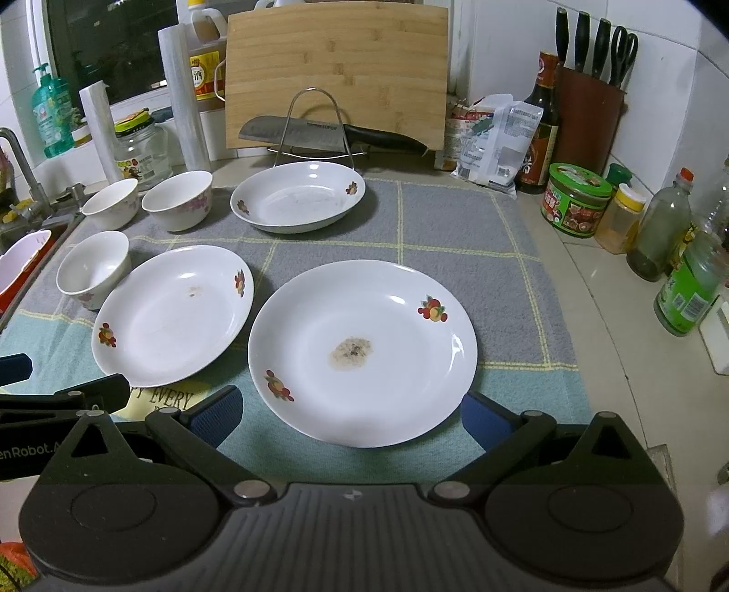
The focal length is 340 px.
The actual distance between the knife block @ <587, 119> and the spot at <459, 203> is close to 26.8 centimeters.
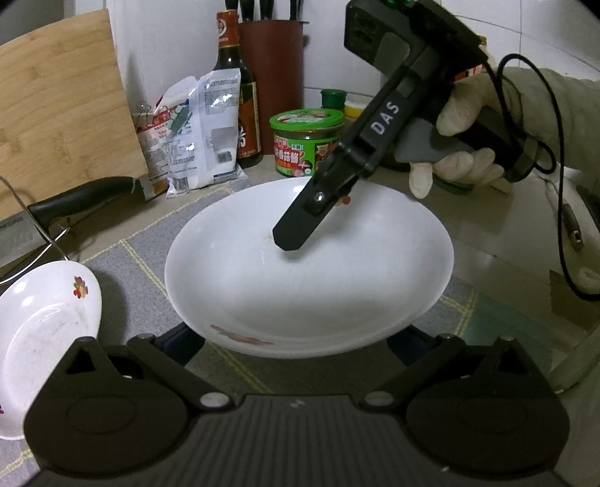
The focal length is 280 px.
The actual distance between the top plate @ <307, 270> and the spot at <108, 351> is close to 12.6 centimeters.
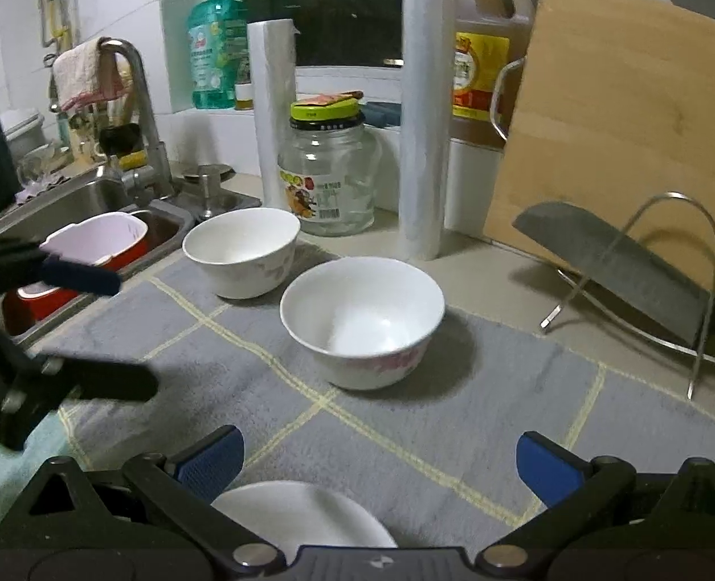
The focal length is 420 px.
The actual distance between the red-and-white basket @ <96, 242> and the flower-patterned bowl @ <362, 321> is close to 48.5 centimeters.
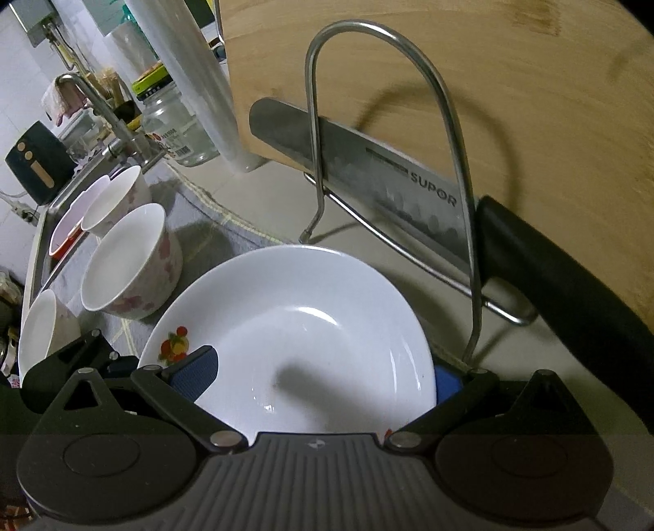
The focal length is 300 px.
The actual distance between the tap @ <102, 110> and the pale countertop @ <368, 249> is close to 66.9 centimeters.
